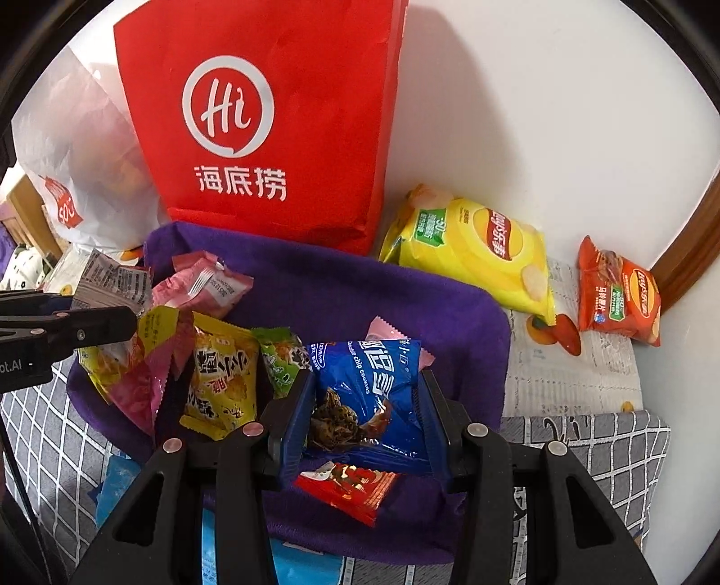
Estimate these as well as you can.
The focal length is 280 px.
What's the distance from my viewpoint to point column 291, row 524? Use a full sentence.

The estimated depth of point column 291, row 524 from the camera is 11.7 cm.

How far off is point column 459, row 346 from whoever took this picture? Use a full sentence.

From the lens, point column 459, row 346 is about 20.7 cm away.

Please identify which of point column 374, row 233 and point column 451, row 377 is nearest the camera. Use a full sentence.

Measured from the camera, the closer of point column 374, row 233 and point column 451, row 377 is point column 451, row 377.

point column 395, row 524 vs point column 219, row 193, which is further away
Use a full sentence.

Of the two, point column 395, row 524 and point column 219, row 193, the farther is point column 219, row 193.

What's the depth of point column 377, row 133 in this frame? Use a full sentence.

From the look of it, point column 377, row 133 is 14.1 cm from the camera.

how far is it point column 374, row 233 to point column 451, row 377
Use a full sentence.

The straight-line distance between point column 374, row 233 and point column 451, row 377 is 13.7 cm.

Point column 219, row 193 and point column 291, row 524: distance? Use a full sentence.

The direct distance between point column 219, row 193 and point column 291, row 524 works out to 25.3 cm.

